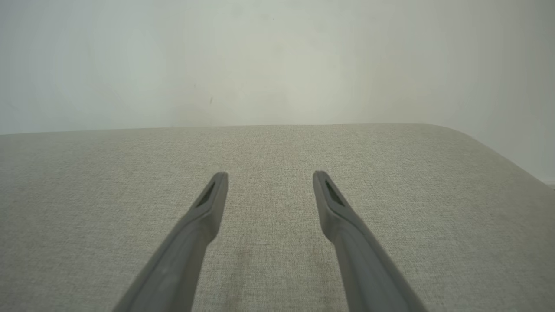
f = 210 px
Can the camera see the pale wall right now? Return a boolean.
true
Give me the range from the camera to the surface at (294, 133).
33.2 cm
